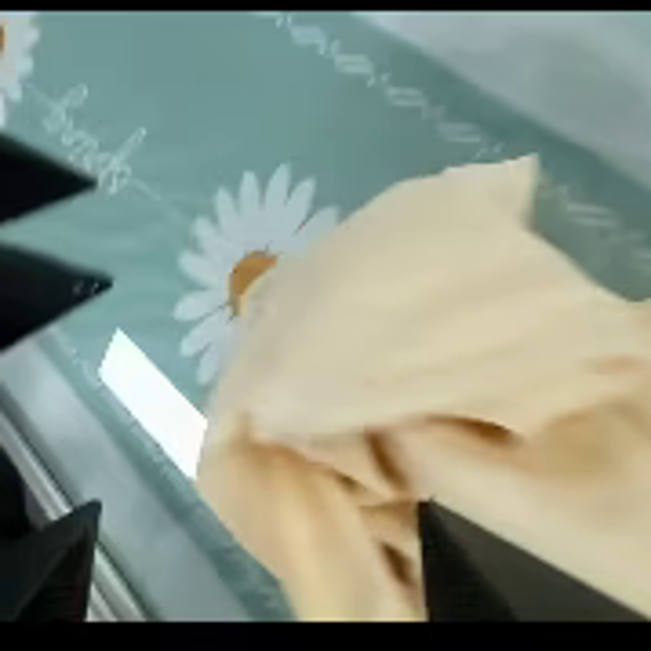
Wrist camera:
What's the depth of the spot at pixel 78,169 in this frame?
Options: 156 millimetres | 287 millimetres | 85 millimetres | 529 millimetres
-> 529 millimetres
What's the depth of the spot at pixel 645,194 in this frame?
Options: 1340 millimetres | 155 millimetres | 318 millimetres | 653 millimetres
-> 318 millimetres
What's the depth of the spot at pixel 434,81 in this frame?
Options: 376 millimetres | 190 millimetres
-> 376 millimetres
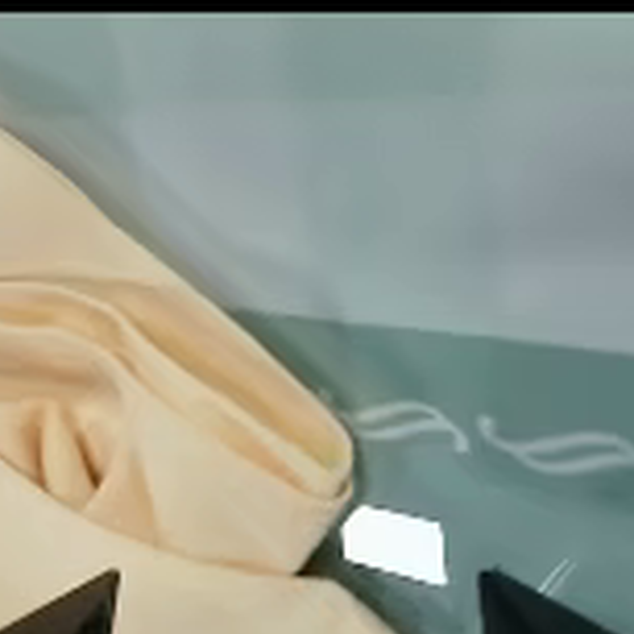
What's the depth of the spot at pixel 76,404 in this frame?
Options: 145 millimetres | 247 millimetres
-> 247 millimetres
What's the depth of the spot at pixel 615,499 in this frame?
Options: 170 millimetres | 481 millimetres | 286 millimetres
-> 170 millimetres
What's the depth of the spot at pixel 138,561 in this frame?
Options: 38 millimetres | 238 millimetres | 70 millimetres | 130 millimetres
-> 238 millimetres
